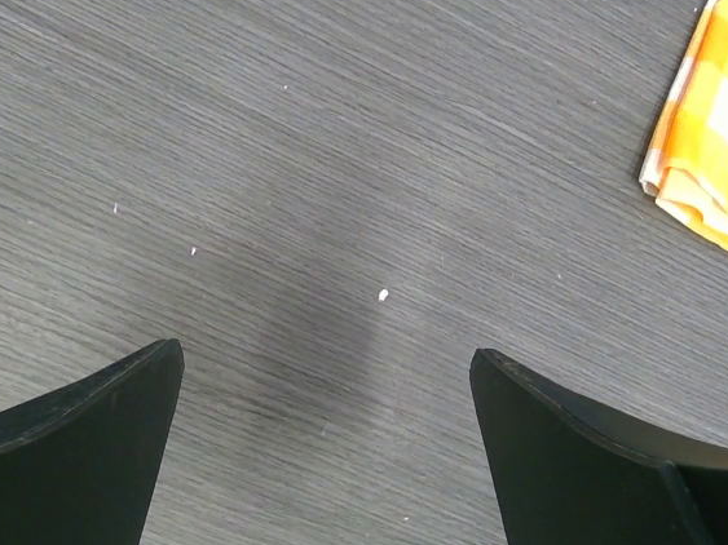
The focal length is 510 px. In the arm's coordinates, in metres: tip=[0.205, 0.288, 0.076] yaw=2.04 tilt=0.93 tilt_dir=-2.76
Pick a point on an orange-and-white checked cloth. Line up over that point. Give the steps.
Orange-and-white checked cloth: pixel (695, 162)
Going straight down, the gripper lands at: (310, 350)
Gap right in the picture ≈ 0.167 m
Gap up in the picture ≈ 0.082 m
Picture right, in the arm's axes = (cos(yaw), sin(yaw)) = (cos(2.04), sin(2.04)) = (-0.452, 0.892)
Picture up, in the arm's axes = (-sin(yaw), cos(yaw)) = (-0.892, -0.452)
Move = gap right * picture right + gap up * picture up = 0.167 * (-0.452, 0.892) + 0.082 * (-0.892, -0.452) = (-0.149, 0.112) m
Goal = tip + move = (0.205, 0.288) + (-0.149, 0.112) = (0.056, 0.400) m
Length of the move = sqrt((-0.149)^2 + 0.112^2) = 0.186 m
Lined up before moving (within 0.02 m)? 0.186 >= 0.02, so no
